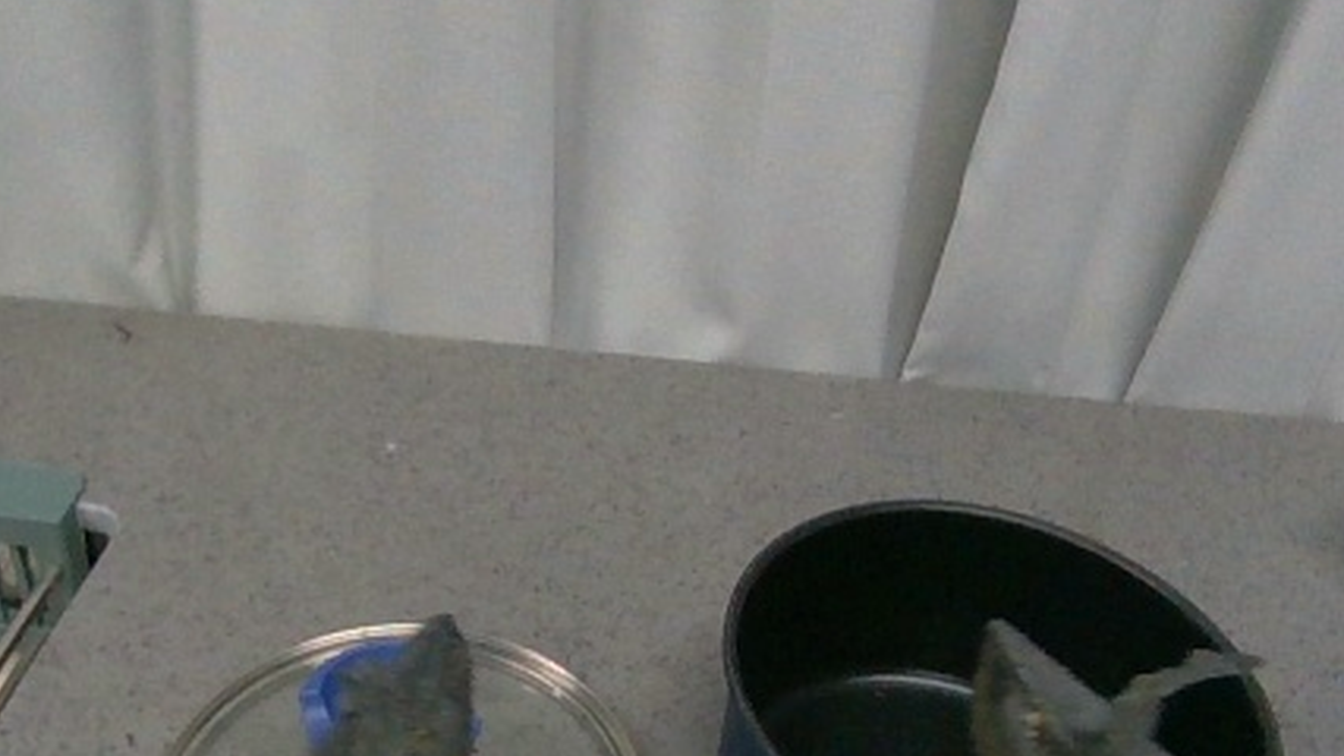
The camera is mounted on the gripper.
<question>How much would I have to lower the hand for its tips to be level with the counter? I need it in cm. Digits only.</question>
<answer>28.7</answer>
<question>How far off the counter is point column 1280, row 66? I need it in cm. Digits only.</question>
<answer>19.9</answer>
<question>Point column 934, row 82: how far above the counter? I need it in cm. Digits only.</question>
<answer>17.1</answer>
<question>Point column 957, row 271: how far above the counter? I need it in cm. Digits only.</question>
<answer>7.7</answer>
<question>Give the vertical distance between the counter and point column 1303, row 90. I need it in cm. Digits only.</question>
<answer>18.9</answer>
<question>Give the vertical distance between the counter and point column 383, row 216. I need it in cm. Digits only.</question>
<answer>7.8</answer>
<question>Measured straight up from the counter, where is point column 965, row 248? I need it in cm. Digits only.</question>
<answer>9.1</answer>
